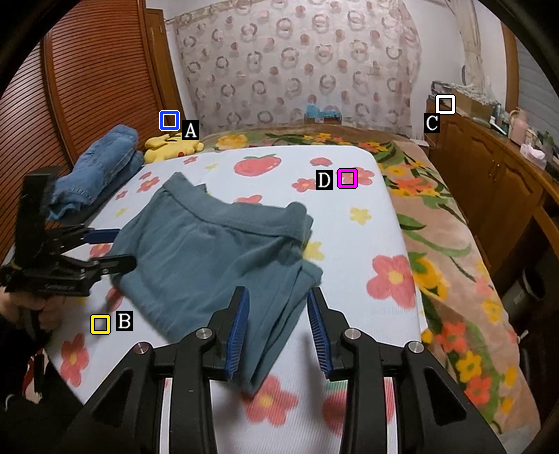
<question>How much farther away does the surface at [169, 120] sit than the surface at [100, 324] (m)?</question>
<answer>1.18 m more distance.</answer>
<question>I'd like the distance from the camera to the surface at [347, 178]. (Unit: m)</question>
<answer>About 0.27 m.</answer>
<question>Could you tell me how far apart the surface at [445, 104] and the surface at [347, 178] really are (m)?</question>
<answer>Roughly 1.78 m in a straight line.</answer>
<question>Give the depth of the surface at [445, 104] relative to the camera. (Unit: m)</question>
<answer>1.12 m or so.</answer>
